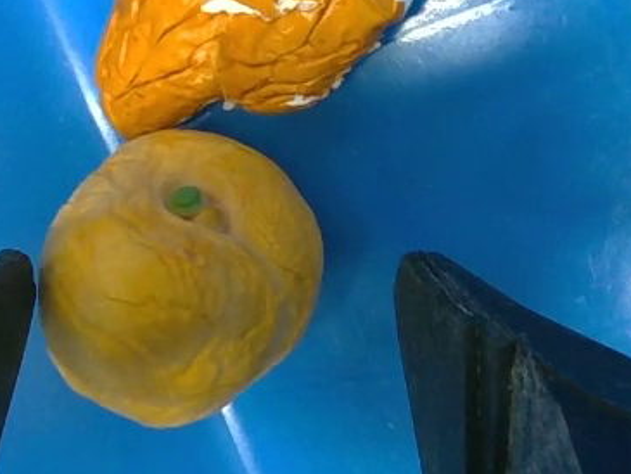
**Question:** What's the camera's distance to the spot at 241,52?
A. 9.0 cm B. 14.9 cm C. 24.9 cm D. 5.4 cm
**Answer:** B

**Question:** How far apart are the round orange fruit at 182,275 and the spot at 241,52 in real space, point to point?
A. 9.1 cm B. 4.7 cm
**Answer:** B

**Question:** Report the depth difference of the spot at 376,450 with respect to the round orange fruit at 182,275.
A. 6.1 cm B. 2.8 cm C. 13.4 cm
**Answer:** A

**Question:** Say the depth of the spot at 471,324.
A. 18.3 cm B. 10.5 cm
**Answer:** B

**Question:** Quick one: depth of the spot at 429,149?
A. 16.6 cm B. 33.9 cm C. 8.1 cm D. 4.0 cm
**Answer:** A

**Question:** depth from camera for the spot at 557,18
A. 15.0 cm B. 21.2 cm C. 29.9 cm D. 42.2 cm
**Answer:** A

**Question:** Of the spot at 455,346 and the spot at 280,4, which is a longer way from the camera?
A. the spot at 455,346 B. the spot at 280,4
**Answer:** B

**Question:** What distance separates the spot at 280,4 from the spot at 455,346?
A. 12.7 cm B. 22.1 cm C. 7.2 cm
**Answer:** C

